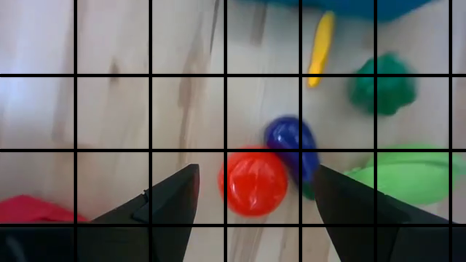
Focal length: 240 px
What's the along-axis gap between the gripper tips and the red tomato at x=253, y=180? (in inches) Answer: roughly 2.6 inches
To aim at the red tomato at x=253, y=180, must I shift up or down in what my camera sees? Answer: down
